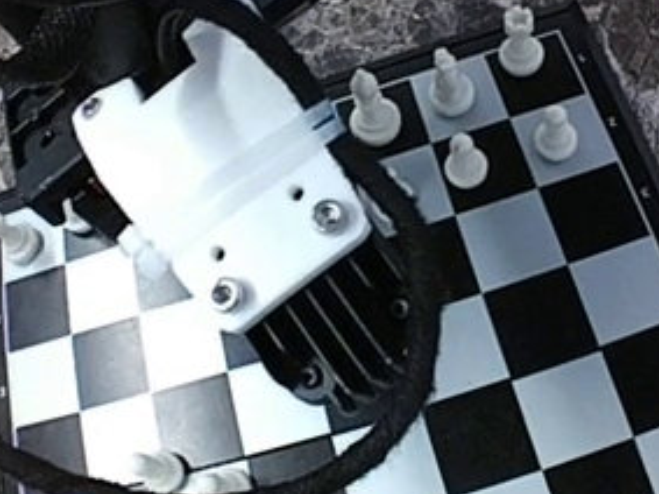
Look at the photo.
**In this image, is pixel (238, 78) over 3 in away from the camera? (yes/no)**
yes

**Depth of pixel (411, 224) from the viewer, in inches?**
6.0 in

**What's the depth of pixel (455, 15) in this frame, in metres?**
0.340 m

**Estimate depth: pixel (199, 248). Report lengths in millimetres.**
159 mm

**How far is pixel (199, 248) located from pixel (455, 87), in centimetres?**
16.4 cm

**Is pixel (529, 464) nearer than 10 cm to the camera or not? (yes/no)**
no

